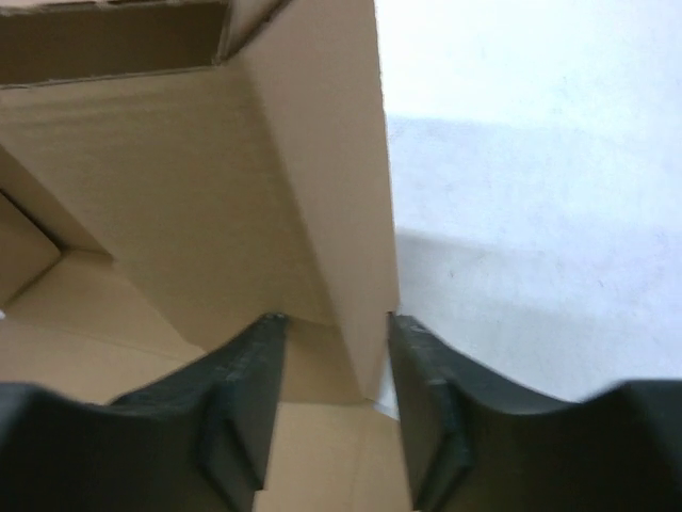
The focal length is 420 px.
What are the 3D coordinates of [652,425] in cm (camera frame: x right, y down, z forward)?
(2.4, 1.3, 3.2)

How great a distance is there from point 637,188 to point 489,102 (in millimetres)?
99

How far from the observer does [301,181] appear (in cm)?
10.0

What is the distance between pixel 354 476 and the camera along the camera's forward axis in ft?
0.691

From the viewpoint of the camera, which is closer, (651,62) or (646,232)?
(646,232)

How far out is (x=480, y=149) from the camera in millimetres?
258

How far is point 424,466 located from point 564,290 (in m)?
0.160

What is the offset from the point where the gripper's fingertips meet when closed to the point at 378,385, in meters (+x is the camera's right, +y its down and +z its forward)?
(0.024, 0.051, 0.074)

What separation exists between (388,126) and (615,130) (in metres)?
0.134

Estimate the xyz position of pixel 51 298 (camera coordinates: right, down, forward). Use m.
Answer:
(-0.195, 0.030, 0.282)

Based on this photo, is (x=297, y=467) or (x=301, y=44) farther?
(x=297, y=467)

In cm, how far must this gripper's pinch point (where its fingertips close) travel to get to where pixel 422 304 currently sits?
10.1

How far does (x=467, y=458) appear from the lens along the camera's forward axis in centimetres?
6.6

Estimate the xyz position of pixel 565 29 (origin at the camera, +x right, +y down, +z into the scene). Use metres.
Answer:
(0.147, -0.146, 0.270)

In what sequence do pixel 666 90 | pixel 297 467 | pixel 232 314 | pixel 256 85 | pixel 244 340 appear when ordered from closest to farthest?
pixel 256 85 < pixel 244 340 < pixel 232 314 < pixel 297 467 < pixel 666 90

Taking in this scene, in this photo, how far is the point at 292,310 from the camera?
141 mm

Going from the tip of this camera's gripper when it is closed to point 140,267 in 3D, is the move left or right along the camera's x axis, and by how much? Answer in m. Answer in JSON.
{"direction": "left", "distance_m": 0.061}

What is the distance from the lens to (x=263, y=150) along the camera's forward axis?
0.088 metres

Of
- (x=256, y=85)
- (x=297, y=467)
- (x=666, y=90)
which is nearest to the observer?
(x=256, y=85)

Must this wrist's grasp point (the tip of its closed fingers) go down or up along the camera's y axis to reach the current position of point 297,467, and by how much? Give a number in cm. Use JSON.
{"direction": "down", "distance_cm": 9.3}

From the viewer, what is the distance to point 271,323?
0.130 metres

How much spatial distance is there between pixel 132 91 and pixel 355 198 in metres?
0.078

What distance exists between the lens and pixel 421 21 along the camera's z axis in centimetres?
30.2

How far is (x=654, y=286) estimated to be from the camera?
0.687ft

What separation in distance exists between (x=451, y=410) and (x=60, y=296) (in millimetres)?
294

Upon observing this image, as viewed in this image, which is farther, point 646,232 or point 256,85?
point 646,232

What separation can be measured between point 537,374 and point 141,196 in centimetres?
19.8
